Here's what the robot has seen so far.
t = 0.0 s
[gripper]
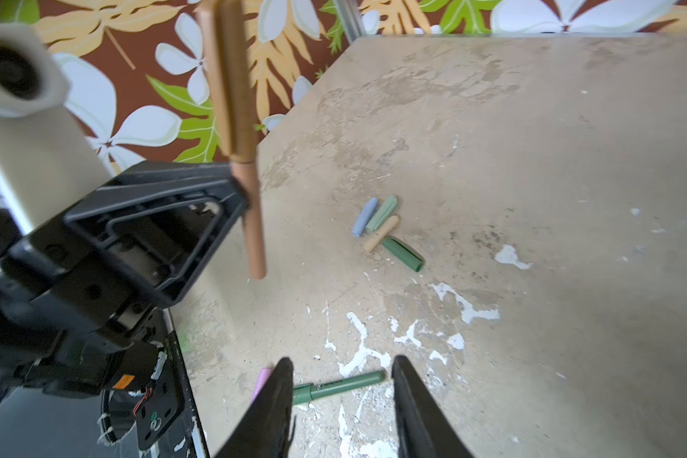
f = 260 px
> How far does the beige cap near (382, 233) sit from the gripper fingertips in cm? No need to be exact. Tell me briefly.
That's about 26 cm.
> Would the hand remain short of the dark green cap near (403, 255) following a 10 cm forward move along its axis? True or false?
True
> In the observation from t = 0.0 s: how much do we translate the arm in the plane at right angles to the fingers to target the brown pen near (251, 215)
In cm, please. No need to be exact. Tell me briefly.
Translate 4 cm left and 3 cm up.
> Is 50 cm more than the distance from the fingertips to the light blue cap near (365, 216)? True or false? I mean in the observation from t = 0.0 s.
True
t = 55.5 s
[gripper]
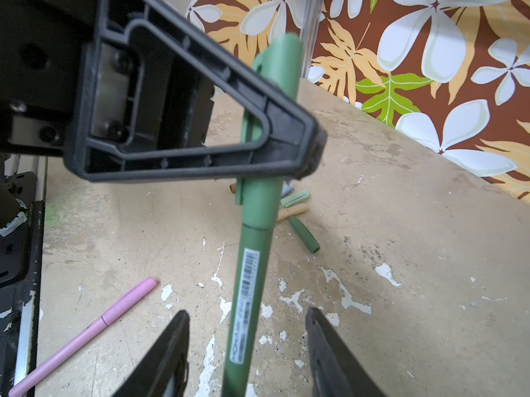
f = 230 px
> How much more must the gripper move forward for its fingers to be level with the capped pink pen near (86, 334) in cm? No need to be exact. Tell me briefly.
Roughly 8 cm.
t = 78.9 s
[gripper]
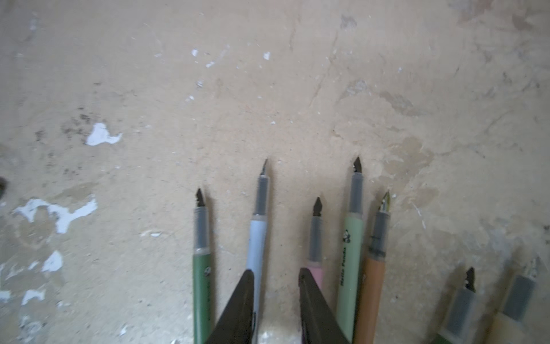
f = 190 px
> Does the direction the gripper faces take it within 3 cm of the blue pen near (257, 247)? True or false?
True
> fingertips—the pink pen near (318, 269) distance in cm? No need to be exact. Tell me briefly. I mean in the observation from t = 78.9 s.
5 cm, roughly.
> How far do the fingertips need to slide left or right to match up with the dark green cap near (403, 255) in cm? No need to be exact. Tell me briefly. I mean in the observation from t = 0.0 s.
Should be 8 cm right.
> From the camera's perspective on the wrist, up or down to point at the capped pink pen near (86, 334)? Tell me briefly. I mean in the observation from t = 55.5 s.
Down, as the camera sees it.
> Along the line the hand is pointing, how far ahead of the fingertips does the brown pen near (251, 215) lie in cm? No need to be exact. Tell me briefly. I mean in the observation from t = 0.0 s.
6 cm ahead.
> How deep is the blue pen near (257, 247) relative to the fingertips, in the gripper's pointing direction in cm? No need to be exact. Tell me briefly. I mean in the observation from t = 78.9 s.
Looks like 3 cm.
